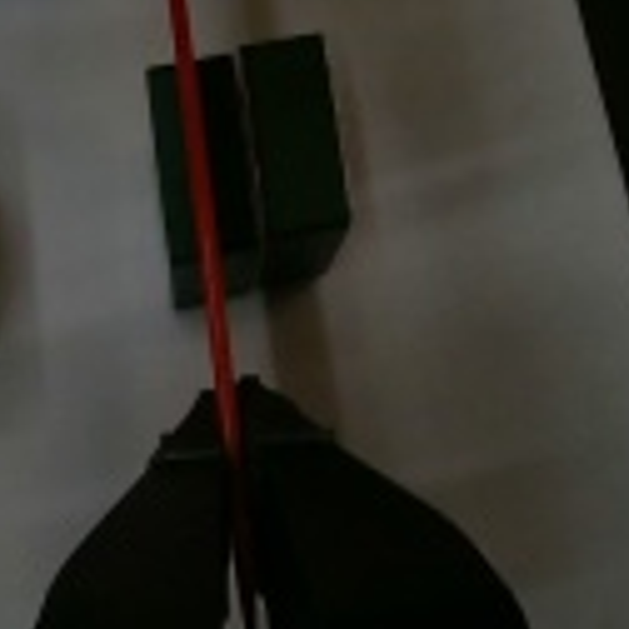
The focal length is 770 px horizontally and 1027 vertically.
Operator: What's the camera's distance to the spot at pixel <87, 321> in millimetres?
Robot: 198 mm
Operator: How far away from the viewer does the spot at pixel <47, 307> sit in millimetres?
Robot: 197 mm
Operator: Any idea how far the spot at pixel <87, 321> is from the spot at pixel <47, 307> in millimetres?
Robot: 11 mm
Operator: Estimate depth: the spot at pixel <107, 591>. Report lengths in millimetres.
Robot: 80 mm
Operator: Range to the spot at pixel <162, 112> in millimetres?
Robot: 172 mm
Operator: Give me the depth of the spot at pixel <12, 496>. Report lengths in millimetres.
Robot: 189 mm
Operator: The spot at pixel <17, 456> is how far from the spot at pixel <626, 376> in millimetres?
Robot: 162 mm
